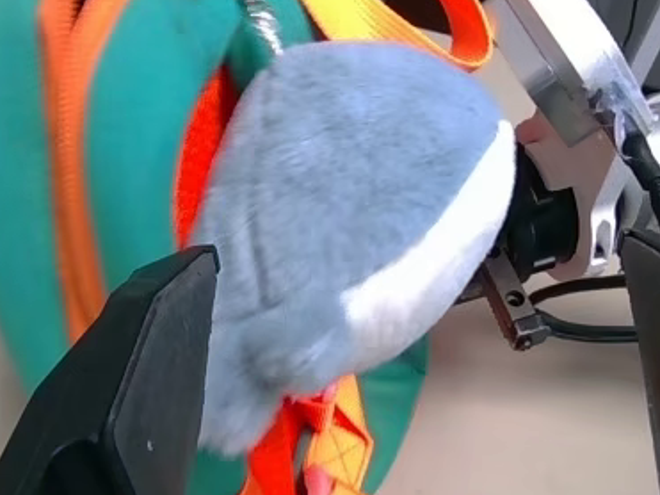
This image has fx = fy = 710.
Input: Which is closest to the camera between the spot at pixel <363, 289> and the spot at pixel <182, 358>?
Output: spot at pixel <182, 358>
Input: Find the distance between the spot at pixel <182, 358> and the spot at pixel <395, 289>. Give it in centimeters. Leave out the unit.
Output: 6.4
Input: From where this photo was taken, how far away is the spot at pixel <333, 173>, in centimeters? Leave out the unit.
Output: 16.1
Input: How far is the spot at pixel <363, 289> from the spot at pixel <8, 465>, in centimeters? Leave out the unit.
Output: 9.2
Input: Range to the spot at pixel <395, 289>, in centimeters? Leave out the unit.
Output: 16.0
